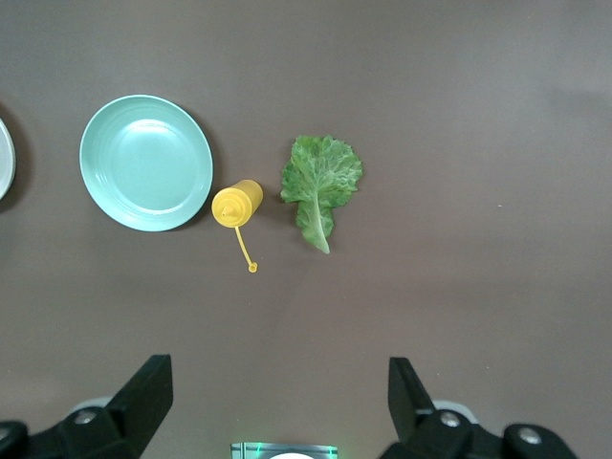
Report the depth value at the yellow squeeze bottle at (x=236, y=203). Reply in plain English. The camera sees the yellow squeeze bottle at (x=236, y=203) at a depth of 16.7 inches.
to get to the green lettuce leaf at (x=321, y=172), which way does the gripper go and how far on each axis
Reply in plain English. The TCP reaches the green lettuce leaf at (x=321, y=172) after a tool-frame translation of 1.3 inches right, 4.0 inches up and 15.7 inches forward.
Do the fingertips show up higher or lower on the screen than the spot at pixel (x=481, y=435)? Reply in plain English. The fingertips are higher in the photo.
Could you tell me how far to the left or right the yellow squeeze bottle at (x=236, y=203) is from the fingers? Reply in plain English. The sideways correction needed to align the end effector with the yellow squeeze bottle at (x=236, y=203) is 2.7 inches left.
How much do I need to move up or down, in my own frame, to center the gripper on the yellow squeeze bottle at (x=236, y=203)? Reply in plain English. In the wrist view, the vertical jog that puts the tool tip in line with the yellow squeeze bottle at (x=236, y=203) is 2.4 inches up.
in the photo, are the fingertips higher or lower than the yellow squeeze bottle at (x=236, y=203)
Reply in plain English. In the photo, the fingertips appear lower than the yellow squeeze bottle at (x=236, y=203).
